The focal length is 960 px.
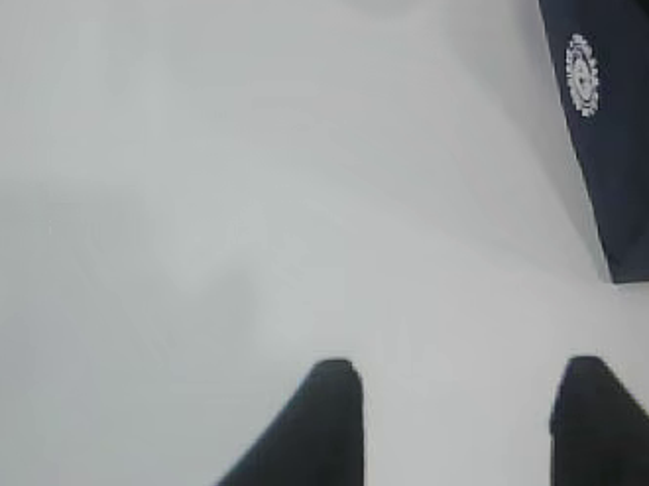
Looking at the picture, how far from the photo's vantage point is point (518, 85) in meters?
0.47

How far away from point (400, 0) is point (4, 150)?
0.21 meters

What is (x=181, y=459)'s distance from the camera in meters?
0.40

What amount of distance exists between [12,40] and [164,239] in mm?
164

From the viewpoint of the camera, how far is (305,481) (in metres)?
0.09

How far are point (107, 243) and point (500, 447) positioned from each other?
7.94 inches

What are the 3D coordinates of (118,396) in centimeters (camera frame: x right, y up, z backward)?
(-8.3, -6.2, -41.7)

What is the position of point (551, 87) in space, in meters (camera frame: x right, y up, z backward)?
(0.111, 0.076, -0.462)

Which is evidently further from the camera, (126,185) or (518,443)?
(126,185)

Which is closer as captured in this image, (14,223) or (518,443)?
(518,443)

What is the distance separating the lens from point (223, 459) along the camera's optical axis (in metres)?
0.40

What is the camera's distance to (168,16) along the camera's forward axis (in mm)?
528

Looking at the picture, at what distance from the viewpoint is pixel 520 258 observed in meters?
0.42

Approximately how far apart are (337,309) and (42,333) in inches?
5.00

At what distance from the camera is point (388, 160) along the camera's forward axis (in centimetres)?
45.6

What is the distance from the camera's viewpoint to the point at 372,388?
399 millimetres

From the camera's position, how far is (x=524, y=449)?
14.75 inches

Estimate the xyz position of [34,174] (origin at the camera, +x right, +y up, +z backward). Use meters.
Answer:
(-0.138, 0.034, -0.486)

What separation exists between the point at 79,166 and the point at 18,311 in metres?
0.08
